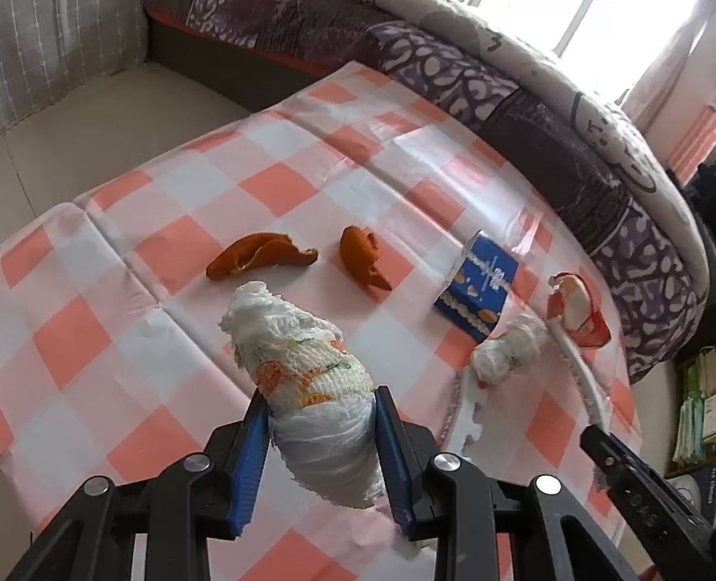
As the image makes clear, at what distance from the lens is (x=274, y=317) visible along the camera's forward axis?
11.2cm

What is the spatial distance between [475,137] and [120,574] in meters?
0.598

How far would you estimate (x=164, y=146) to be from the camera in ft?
2.276

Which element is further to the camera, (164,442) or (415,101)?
(415,101)

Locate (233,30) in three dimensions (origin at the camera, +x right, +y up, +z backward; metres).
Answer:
(-0.276, 0.641, -0.615)

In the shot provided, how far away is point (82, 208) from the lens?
23.5 cm

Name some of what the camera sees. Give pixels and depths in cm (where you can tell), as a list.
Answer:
- purple patterned quilt [541,96]: 49.0 cm
- low table [117,302]: 21.0 cm
- wadded white tissue [307,375]: 10.3 cm
- blue box [477,286]: 29.8 cm
- grey striped cushion [45,40]
- bright window [597,7]

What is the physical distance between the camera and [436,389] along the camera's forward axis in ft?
0.842

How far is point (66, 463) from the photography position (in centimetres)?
14.3

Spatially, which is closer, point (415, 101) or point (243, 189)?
point (243, 189)

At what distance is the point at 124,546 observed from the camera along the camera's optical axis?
0.047 m

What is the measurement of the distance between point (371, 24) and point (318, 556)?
0.769m

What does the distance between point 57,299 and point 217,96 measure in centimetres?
89.5

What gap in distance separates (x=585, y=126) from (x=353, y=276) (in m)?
0.539

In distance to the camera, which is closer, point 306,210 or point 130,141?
point 306,210

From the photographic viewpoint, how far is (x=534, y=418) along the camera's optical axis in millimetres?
271

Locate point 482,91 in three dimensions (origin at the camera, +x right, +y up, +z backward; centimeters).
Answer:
(21.3, 33.1, -47.6)

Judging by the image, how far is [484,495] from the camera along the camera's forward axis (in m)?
0.061
